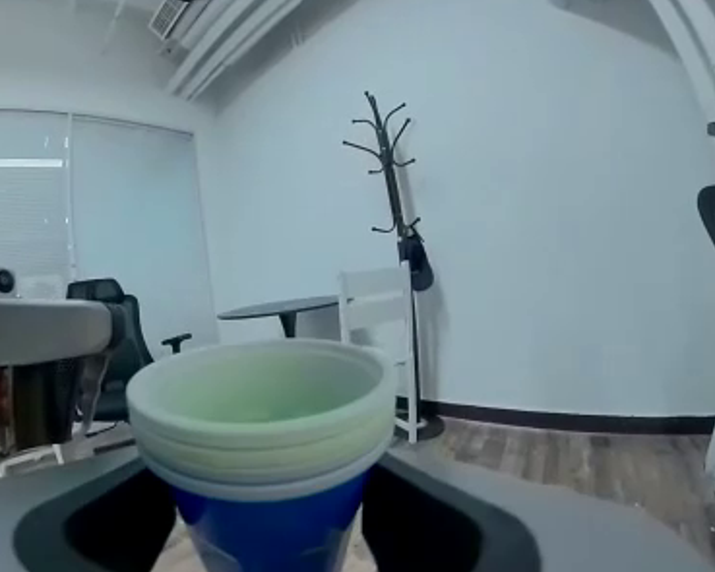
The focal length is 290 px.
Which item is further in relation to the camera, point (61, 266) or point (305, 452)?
point (61, 266)

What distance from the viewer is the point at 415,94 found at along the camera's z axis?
1.443 meters

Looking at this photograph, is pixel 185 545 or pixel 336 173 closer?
pixel 185 545

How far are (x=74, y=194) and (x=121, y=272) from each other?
63.2cm

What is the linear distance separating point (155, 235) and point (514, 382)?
240.4 centimetres

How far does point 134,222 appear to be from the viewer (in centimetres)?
166.1

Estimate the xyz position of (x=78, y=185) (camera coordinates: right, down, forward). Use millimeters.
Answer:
(-1770, -738, 1323)

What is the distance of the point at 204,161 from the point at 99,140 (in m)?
0.869

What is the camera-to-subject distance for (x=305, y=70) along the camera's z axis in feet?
5.779

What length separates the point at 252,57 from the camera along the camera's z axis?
78.69 inches

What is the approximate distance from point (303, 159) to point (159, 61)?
5.552 feet

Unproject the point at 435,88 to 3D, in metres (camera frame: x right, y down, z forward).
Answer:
(0.435, -0.987, 1.394)

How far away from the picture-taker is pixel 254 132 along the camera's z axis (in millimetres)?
2024

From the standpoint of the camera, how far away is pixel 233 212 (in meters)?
2.191

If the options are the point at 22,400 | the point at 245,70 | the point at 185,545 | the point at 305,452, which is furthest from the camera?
the point at 245,70

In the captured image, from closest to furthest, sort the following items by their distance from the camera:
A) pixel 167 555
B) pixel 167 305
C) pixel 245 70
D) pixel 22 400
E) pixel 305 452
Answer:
pixel 305 452, pixel 22 400, pixel 167 555, pixel 167 305, pixel 245 70

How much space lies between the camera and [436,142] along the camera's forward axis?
4.706 feet

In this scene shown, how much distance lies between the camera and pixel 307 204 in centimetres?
184.0

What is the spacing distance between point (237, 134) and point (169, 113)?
609 mm

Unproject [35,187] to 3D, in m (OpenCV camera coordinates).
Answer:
(-1.923, -0.702, 1.082)

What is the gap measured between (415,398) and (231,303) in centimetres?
162.4

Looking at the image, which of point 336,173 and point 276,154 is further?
point 276,154

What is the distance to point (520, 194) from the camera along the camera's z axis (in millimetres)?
1280
